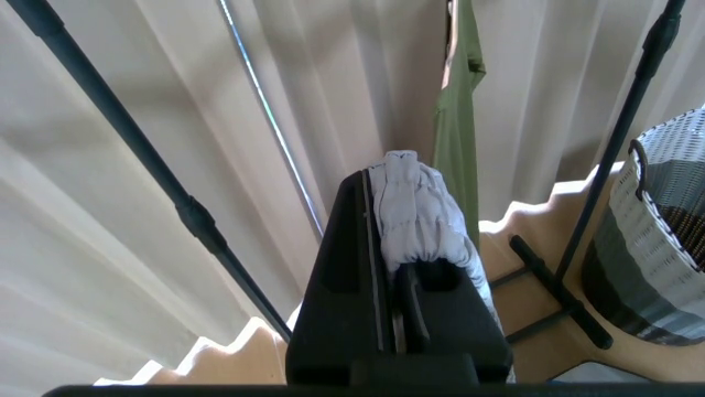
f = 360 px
Roughly how much farther back than point x=75, y=212 is point x=227, y=205? Measure in inches. Roughly is fine. Format: JSON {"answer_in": 5}
Q: distance between point x=498, y=142 and point x=75, y=212? Measure in inches. Roughly is fine. Format: JSON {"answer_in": 40}
distance from point x=120, y=183 to point x=490, y=23? Measure in inches. Roughly is fine. Format: JSON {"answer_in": 32}
Looking at this photo, what's the depth of point x=293, y=202? Measure in inches. Roughly is fine. Format: JSON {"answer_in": 34}
what depth is point x=490, y=23 at
Measure in inches. Roughly is fine. Format: JSON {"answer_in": 30}
